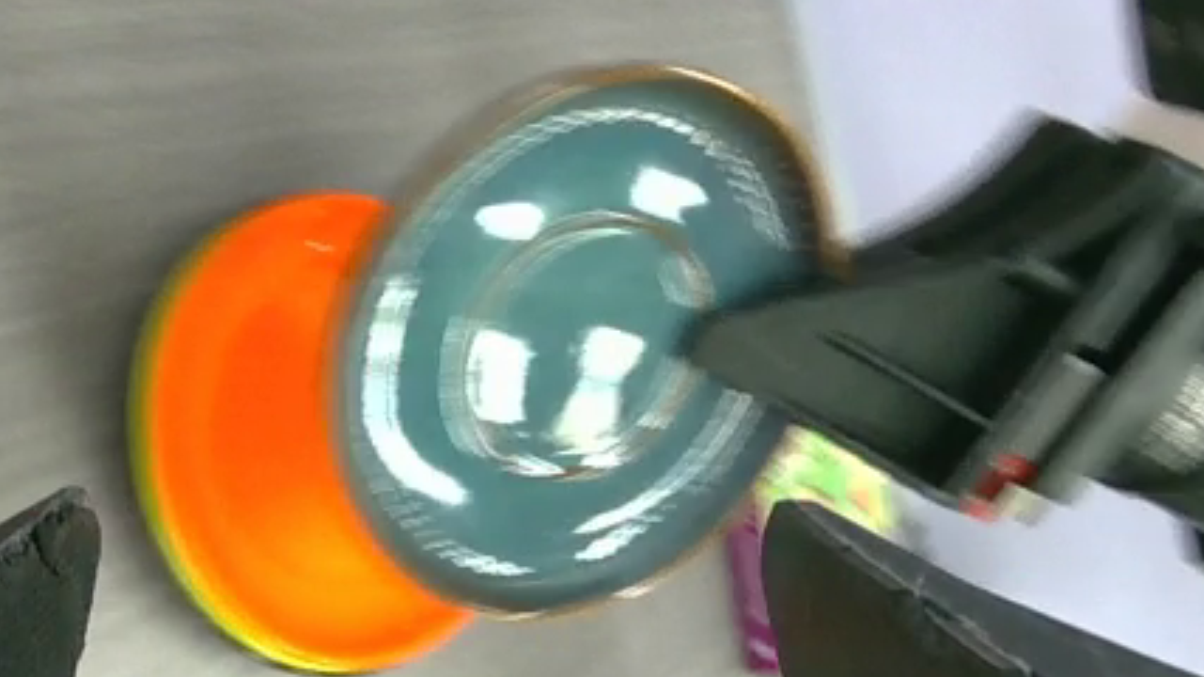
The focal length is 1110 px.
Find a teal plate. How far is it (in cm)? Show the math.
Location: (576, 376)
Endpoints: (513, 609), (630, 69)
Size in pixels = √((630 - 513)² + (609 - 69)²) = 553 px
Actual size ≈ 13.0 cm
Distance = focal length · actual size / size in pixels = 1110 · 13.0 / 553 = 26.1 cm
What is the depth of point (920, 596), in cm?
10.4
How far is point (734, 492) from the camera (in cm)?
29.5
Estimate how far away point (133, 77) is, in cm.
34.3
